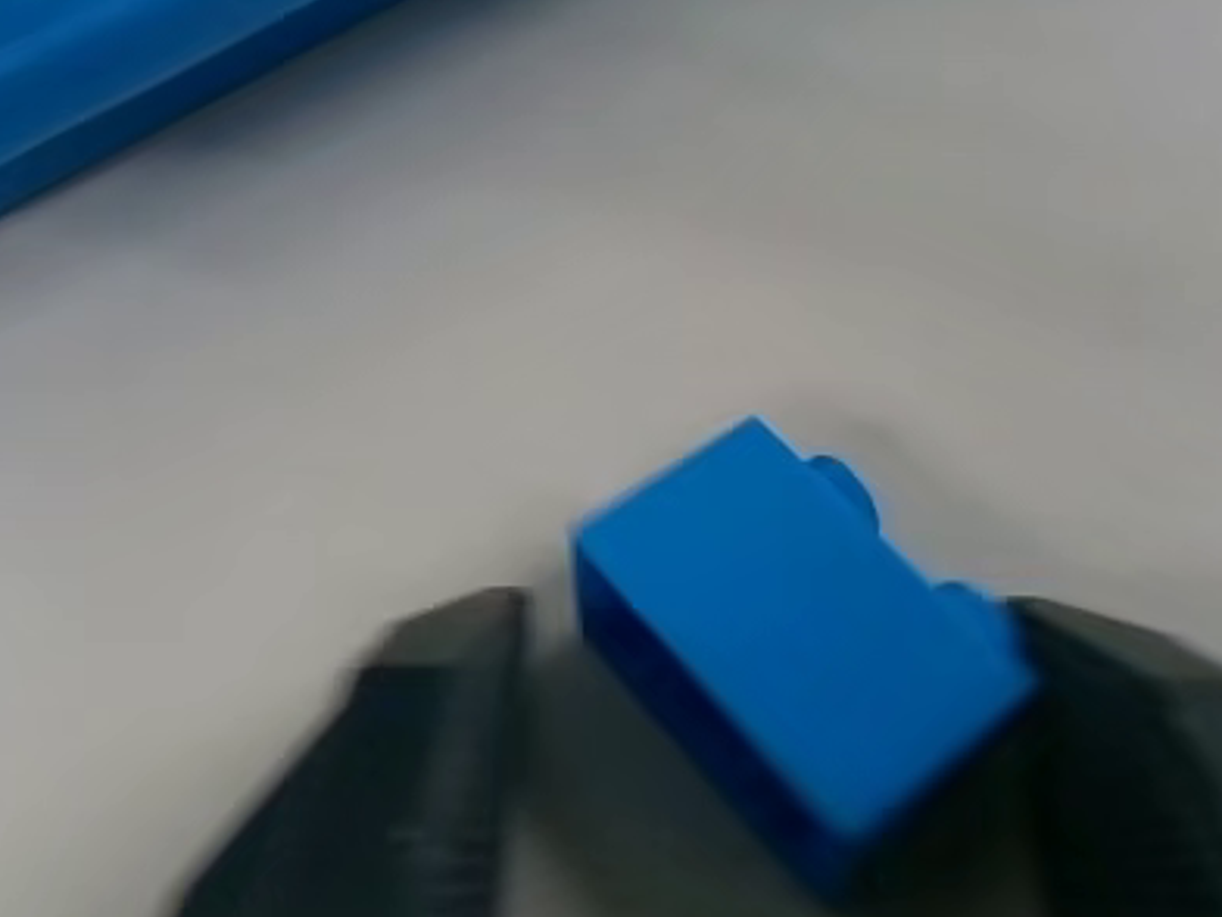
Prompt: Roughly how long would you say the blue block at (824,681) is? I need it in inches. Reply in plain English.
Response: At full length, the blue block at (824,681) measures close to 1.3 inches.

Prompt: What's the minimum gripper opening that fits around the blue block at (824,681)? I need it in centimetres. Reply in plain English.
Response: The blue block at (824,681) measures 2.3 centimetres across.

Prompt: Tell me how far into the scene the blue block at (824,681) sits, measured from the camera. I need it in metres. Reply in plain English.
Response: Along the camera's viewing axis, the blue block at (824,681) is 0.091 metres out.

